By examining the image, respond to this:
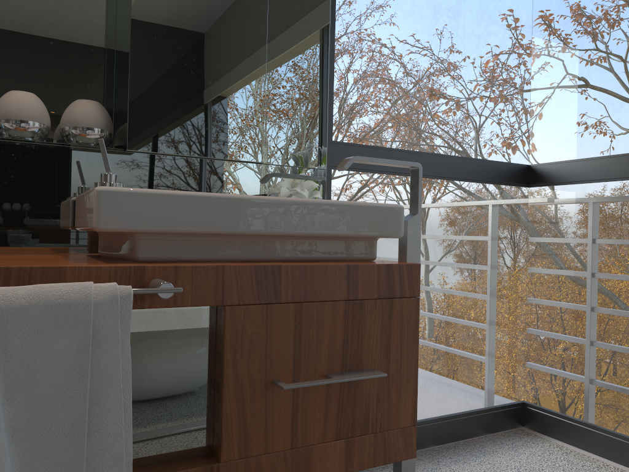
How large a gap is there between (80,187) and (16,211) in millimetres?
157

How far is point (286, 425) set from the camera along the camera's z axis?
1172 millimetres

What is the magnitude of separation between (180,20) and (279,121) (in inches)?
15.7

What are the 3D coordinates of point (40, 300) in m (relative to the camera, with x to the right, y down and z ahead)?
(-0.43, 0.11, 0.86)

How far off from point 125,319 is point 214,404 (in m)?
0.32

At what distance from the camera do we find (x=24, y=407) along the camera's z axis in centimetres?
85

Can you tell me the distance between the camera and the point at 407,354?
4.37 ft

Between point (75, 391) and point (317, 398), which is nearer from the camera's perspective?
point (75, 391)

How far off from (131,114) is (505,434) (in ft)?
5.96

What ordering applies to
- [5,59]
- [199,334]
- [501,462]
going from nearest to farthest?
[199,334] → [5,59] → [501,462]

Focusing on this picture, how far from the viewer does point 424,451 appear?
6.44 ft

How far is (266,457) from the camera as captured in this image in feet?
3.77

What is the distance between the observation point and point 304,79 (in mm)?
1713

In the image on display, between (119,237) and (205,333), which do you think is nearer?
(205,333)

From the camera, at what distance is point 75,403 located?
0.88 m

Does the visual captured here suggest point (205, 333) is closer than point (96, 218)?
No

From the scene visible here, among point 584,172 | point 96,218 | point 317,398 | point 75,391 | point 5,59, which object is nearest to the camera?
point 75,391

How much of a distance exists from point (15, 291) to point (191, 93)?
0.83 m

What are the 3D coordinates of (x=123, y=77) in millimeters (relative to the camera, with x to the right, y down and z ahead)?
(-528, -424, 1508)

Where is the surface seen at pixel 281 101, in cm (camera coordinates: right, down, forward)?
(-10, -40, 168)

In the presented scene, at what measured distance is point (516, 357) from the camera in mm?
33707

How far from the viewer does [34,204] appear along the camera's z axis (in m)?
1.35

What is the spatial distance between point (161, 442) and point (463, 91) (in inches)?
162
